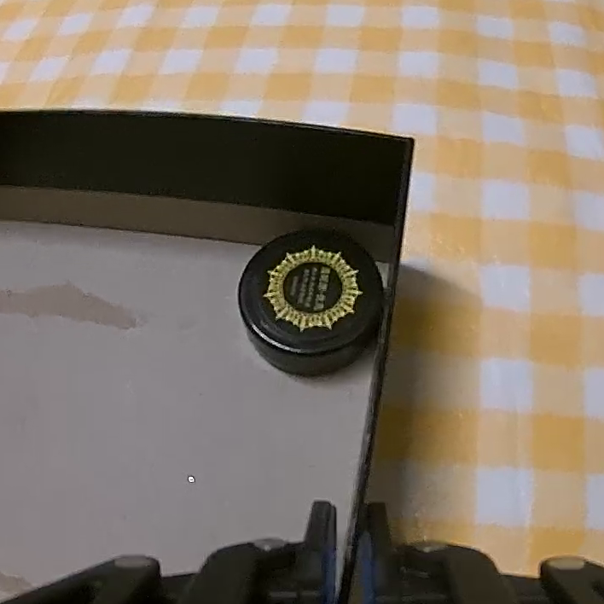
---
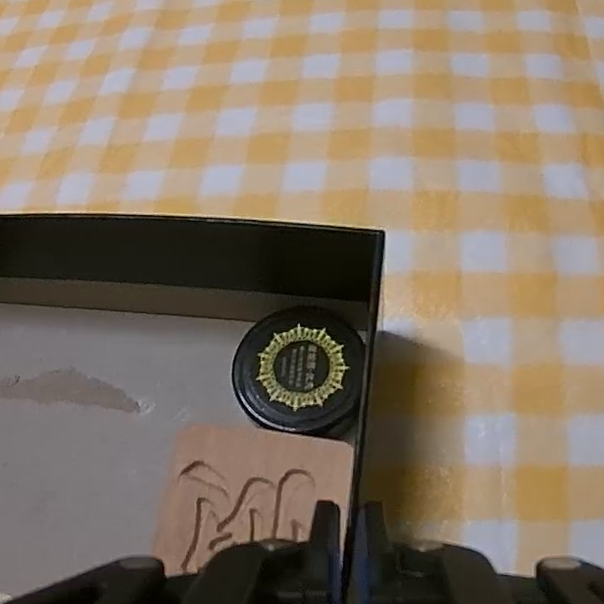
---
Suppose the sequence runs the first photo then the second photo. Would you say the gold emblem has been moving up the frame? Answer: no
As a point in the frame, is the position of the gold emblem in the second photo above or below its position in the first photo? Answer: below
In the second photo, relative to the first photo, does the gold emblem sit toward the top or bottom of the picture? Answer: bottom
